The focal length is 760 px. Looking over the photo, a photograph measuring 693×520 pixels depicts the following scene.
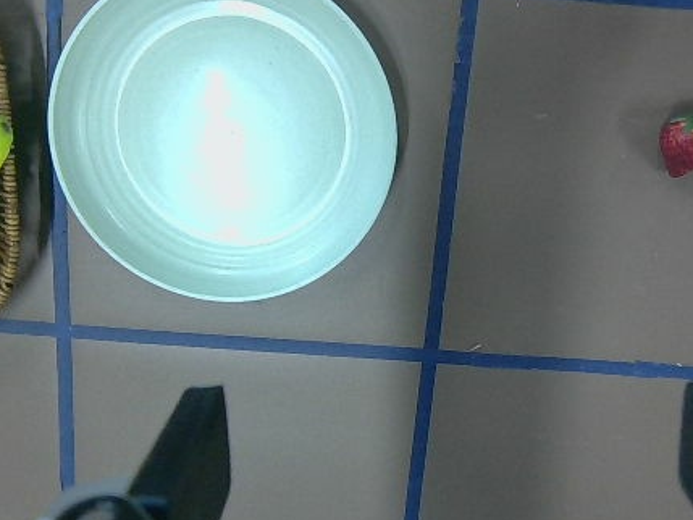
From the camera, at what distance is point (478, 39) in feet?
1.418

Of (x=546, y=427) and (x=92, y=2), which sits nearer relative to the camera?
(x=92, y=2)

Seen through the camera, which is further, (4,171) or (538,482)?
(538,482)

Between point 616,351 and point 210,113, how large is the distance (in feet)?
0.986

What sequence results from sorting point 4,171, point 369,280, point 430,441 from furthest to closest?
point 430,441 > point 369,280 > point 4,171

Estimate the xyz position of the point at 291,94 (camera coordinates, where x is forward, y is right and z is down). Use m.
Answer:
(0.440, -0.032, -0.097)

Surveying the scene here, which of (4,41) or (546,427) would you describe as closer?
(4,41)

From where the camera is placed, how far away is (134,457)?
535mm

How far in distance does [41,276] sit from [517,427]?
0.327m

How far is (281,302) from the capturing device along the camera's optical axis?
0.493 metres

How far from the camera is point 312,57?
431mm

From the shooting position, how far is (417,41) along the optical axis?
434 mm

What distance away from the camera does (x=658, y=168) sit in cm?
45.2

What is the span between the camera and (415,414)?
0.515m

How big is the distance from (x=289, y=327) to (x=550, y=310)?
0.556 feet

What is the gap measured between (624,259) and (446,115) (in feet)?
0.485

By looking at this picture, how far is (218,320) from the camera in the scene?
19.63 inches

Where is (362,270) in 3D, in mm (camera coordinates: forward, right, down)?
(483, 10, 7)

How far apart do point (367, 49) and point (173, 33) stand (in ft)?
0.366

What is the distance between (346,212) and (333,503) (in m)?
0.218

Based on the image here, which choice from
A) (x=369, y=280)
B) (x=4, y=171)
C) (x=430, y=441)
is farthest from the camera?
(x=430, y=441)

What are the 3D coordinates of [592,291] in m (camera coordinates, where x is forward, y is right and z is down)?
(0.481, 0.159, 0.021)

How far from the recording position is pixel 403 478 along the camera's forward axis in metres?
0.532
